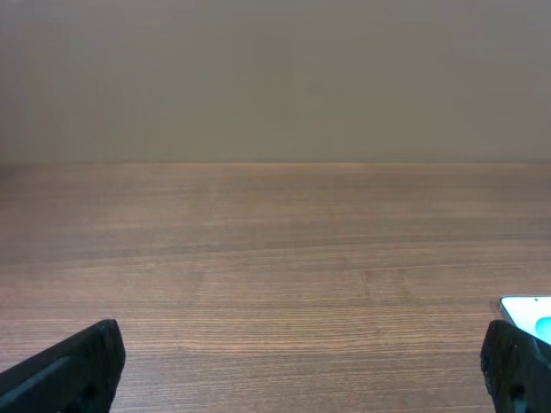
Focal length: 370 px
[request] Estimate how far from the lens the spot at (543, 65) is. Report lengths in centimetres. Leave out the unit.
[reply] 53.6
[request] I'd like to know the distance between the spot at (543, 65) and the spot at (294, 297). Report lengths in centimetres. Leave out the unit.
[reply] 53.3
[request] Who's closer to the camera, the spot at (312, 86) or the spot at (398, 310)?
[reply] spot at (398, 310)
[request] distance camera the spot at (294, 297)
Report lengths in centimetres. Leave out the unit.
[reply] 35.1
[request] please estimate depth for the spot at (511, 158)
Report lengths in centimetres. Leave out the unit.
[reply] 61.8
[request] Is the spot at (522, 215) further back in the scene than the spot at (427, 294)? Return a boolean.
[reply] true
[request] How far does the spot at (427, 294) sit from the spot at (522, 215) (centimetres)? Leave out the unit.
[reply] 23.0
